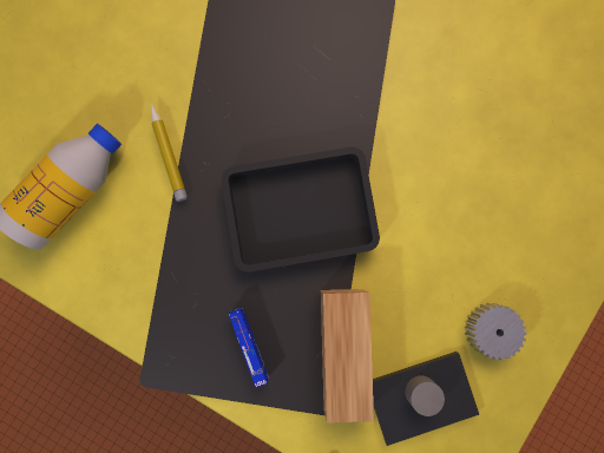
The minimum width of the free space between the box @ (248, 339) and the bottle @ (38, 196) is 18cm.
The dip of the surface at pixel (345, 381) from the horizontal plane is 0 deg.
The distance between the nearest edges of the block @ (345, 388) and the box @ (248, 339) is 6cm.
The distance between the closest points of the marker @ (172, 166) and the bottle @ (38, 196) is 3cm.
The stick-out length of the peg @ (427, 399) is 2cm.
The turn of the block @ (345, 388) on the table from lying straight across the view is 89 deg.
